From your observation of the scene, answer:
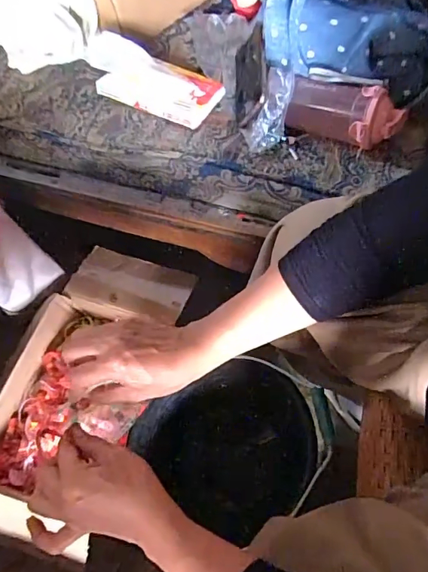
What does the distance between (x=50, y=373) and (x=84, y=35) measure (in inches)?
22.91

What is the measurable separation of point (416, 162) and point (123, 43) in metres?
0.470

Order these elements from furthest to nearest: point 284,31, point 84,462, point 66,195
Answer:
1. point 66,195
2. point 284,31
3. point 84,462

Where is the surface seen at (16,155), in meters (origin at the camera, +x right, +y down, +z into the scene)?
(-0.311, -0.214, 0.773)

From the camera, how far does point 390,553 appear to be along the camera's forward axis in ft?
1.249

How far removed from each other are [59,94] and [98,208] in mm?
194

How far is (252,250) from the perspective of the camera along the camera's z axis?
732 mm

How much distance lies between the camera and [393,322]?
43.2 cm

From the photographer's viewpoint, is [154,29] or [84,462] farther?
[154,29]

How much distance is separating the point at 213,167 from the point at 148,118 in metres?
0.141

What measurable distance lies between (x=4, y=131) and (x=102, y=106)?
163mm

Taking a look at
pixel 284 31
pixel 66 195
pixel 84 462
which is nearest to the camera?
pixel 84 462

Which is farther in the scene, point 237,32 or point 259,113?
point 237,32

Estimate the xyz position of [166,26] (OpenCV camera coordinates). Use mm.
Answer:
(-71, -450, 781)

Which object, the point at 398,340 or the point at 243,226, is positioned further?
the point at 243,226

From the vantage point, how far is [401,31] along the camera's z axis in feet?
1.940

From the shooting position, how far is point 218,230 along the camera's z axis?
27.64 inches

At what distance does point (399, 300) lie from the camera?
16.48 inches

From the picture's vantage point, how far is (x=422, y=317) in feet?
1.373

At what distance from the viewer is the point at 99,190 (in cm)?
73.9

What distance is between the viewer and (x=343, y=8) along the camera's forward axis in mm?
638

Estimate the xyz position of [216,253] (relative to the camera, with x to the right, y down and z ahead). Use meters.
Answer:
(0.014, -0.057, 0.756)

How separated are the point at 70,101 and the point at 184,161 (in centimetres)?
23.7
